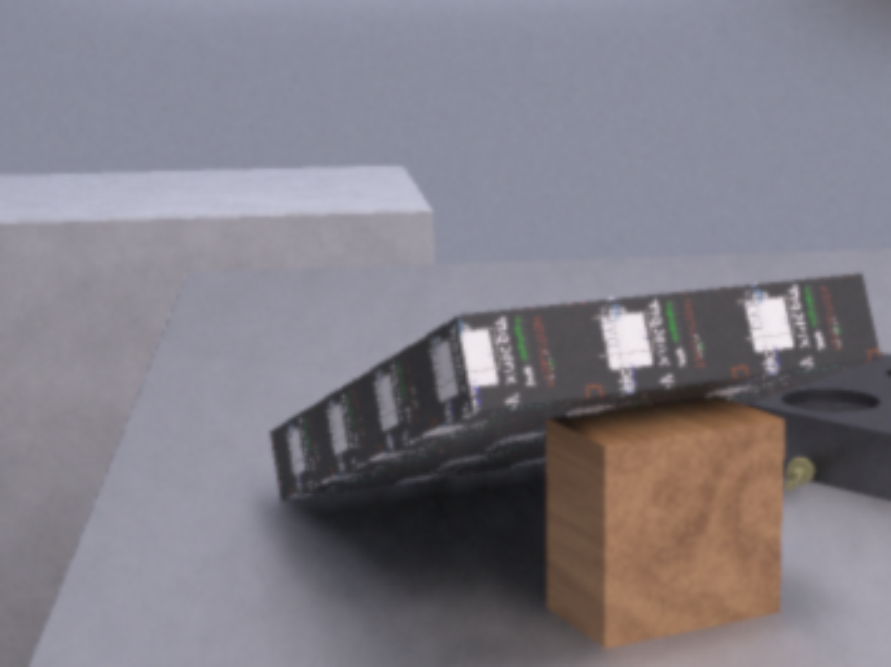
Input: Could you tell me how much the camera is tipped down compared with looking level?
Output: 11°
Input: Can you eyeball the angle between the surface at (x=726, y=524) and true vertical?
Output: 0°
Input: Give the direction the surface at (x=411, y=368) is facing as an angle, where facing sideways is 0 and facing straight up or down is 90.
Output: 0°
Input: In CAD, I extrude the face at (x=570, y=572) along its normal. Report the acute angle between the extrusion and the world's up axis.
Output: 90°
